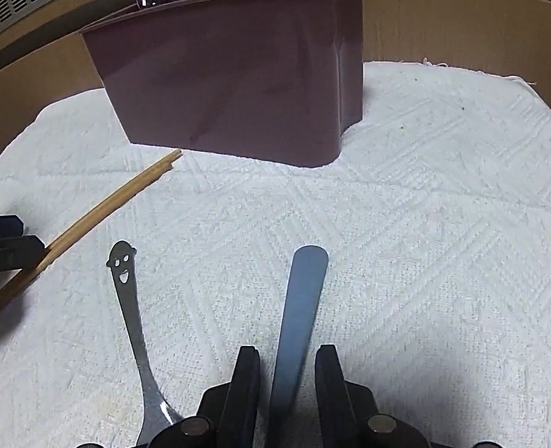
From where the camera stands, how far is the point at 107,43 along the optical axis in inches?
7.78

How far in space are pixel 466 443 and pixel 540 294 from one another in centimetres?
7.5

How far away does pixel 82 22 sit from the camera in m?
0.339

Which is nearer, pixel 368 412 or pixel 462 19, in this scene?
pixel 368 412

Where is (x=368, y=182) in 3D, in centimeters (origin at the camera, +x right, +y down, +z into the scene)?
(5.0, -2.3, 18.7)

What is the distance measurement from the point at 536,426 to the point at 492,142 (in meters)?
0.178

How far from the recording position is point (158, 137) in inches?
9.65

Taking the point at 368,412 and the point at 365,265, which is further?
the point at 365,265

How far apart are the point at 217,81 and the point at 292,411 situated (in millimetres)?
168

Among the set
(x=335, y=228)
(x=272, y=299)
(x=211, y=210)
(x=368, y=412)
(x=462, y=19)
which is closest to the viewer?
(x=368, y=412)

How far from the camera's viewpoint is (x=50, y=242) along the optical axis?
0.648 feet

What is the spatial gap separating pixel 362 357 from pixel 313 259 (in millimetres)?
50

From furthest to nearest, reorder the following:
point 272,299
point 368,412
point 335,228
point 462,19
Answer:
1. point 462,19
2. point 335,228
3. point 272,299
4. point 368,412

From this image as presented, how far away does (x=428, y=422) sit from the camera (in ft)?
0.325

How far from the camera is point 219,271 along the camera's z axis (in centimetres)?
16.0

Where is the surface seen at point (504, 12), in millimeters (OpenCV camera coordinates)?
(211, -210, 245)

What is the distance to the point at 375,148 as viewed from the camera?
0.690ft

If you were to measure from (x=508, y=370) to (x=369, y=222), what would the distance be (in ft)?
0.302

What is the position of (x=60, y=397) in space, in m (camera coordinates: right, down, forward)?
(-0.096, 0.073, 0.123)

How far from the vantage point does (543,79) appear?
0.900 feet

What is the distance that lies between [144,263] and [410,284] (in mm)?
125

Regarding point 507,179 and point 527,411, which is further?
point 507,179

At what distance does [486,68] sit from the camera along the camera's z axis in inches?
11.40
